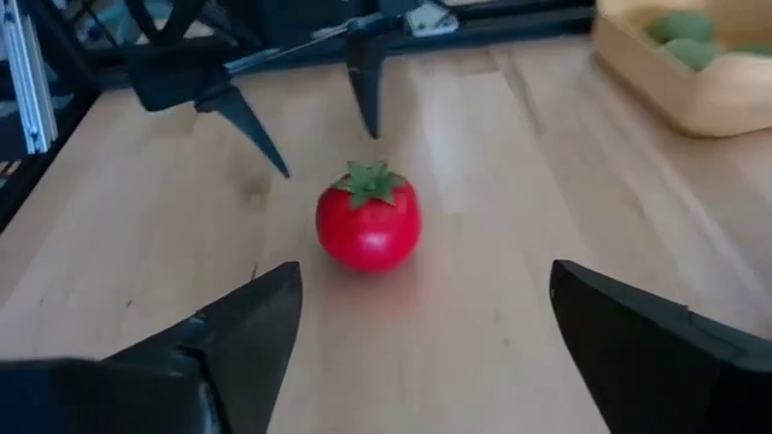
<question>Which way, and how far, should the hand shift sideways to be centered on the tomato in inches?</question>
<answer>0.9 to the left</answer>
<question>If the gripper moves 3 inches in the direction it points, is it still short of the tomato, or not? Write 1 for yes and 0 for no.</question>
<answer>1</answer>
